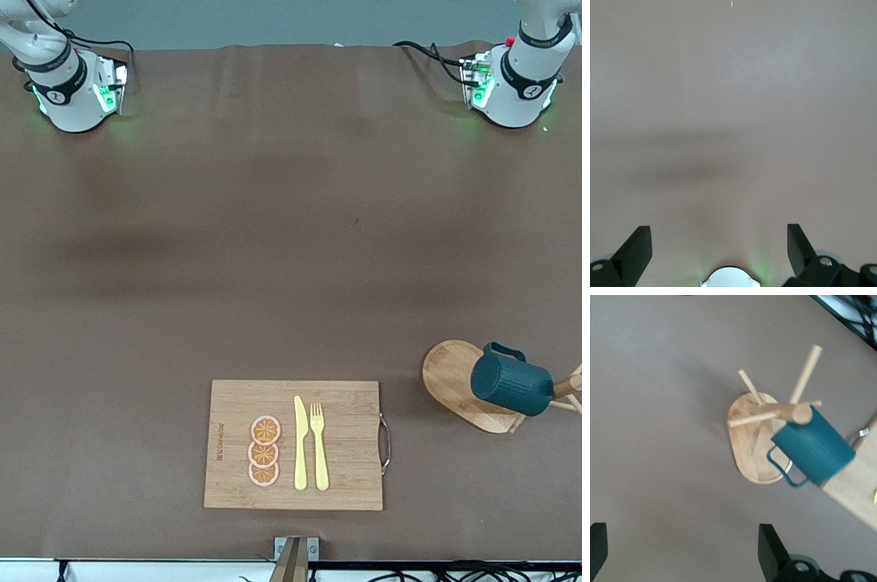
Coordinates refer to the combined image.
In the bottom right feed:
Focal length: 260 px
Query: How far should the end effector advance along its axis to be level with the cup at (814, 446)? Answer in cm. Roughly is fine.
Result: 19
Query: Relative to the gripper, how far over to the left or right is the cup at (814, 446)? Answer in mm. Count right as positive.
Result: +168
